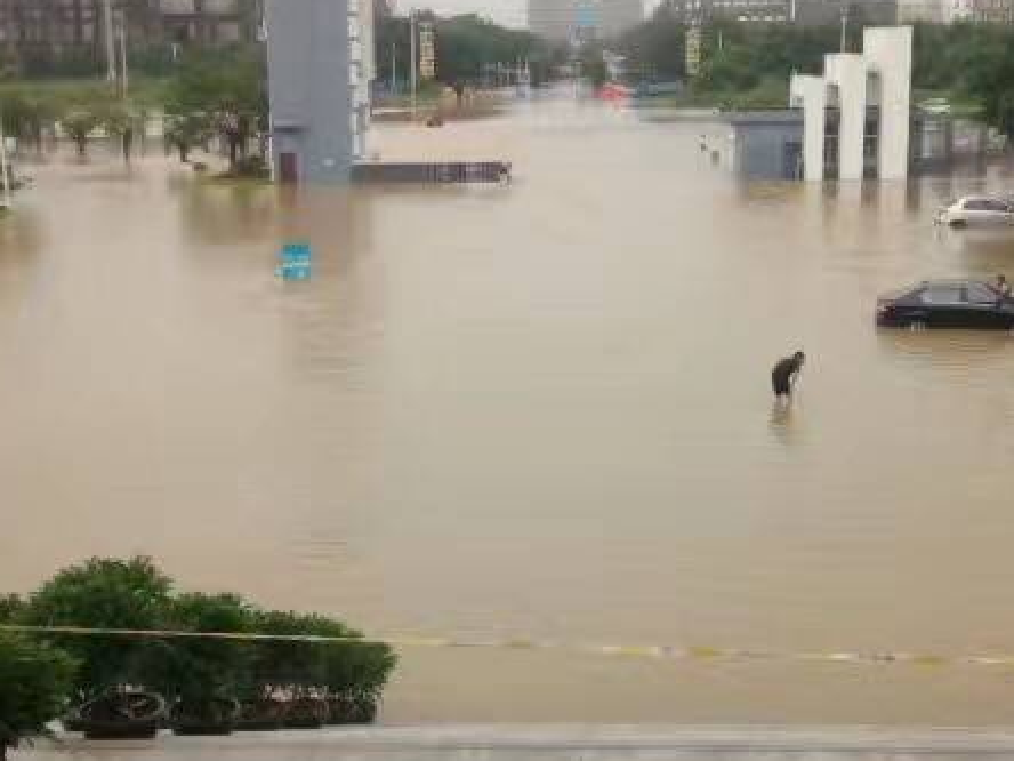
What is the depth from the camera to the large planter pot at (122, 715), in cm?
656.2
